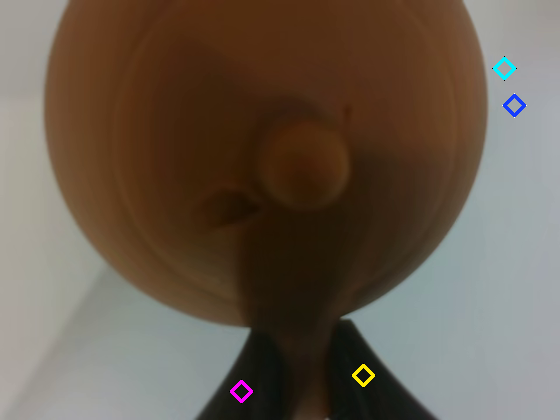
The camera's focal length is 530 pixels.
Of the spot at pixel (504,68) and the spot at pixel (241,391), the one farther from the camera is the spot at pixel (504,68).
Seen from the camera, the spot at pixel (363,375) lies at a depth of 90mm.
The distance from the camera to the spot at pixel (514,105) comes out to 189mm.
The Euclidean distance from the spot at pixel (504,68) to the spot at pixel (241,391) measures 151mm.
